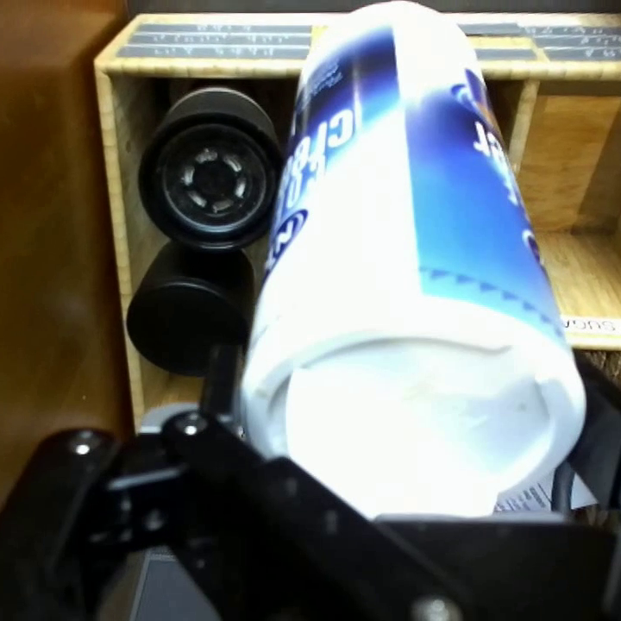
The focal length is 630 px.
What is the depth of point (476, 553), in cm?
9.0
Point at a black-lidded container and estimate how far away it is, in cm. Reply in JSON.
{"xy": [189, 313], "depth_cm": 28.6}
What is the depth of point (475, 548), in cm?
9.1
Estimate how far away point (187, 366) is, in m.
0.303
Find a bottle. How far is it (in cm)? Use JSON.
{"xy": [411, 382], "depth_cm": 13.3}
